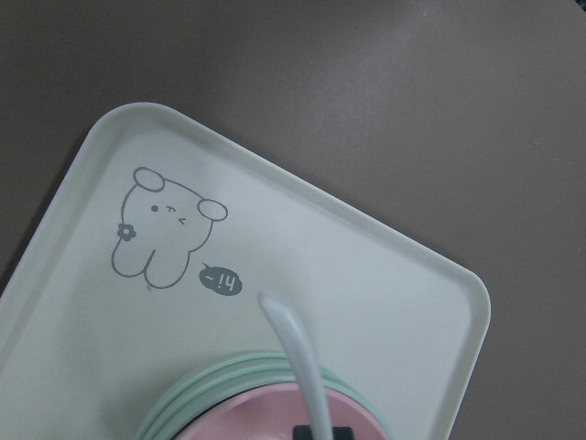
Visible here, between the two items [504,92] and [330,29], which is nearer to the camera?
[330,29]

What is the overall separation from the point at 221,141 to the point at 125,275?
3.86 inches

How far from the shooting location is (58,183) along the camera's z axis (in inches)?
9.34

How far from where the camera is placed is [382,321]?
309mm

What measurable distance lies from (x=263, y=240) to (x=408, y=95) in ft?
0.515

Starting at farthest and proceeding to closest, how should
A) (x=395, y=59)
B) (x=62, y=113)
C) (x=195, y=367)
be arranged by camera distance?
1. (x=395, y=59)
2. (x=195, y=367)
3. (x=62, y=113)

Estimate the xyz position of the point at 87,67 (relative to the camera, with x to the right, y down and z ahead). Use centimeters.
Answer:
(-11.8, -8.9, 24.3)

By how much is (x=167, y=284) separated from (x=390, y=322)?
161 millimetres

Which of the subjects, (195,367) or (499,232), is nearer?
(195,367)

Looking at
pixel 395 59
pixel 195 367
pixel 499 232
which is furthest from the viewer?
pixel 499 232

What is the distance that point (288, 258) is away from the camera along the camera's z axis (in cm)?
28.4

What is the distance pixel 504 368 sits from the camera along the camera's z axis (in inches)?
13.92

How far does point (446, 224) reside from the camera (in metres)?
0.333

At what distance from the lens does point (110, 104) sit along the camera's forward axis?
24.7cm

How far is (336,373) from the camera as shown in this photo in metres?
0.295

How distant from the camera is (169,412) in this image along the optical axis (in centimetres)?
23.3

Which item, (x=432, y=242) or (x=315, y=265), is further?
(x=432, y=242)

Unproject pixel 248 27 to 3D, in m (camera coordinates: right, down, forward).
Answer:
(-0.029, -0.127, 0.277)

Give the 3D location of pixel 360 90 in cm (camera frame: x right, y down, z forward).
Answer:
(4.8, -9.5, 30.6)

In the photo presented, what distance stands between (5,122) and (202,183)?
109 millimetres

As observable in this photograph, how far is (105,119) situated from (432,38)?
9.69 inches

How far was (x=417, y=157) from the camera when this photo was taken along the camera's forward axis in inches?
12.73

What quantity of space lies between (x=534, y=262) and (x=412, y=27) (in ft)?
0.723
